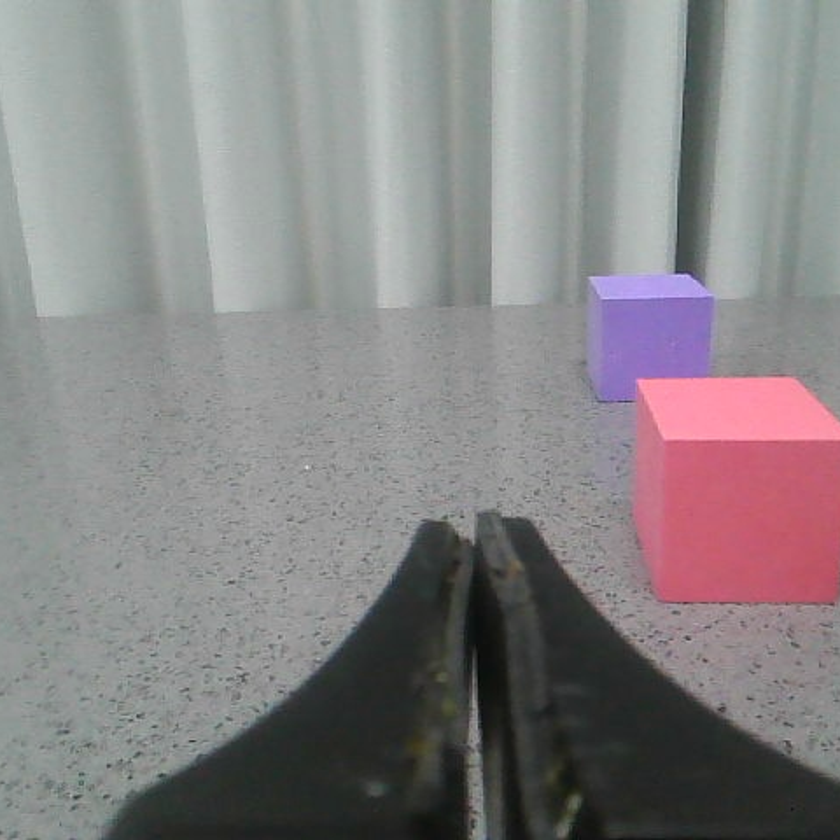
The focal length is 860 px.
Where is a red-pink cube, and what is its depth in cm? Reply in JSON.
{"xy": [742, 459], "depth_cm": 27.7}
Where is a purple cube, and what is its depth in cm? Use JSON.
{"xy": [650, 322], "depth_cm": 46.8}
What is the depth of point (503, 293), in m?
0.709
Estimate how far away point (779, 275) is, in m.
0.726
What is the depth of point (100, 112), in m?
0.677
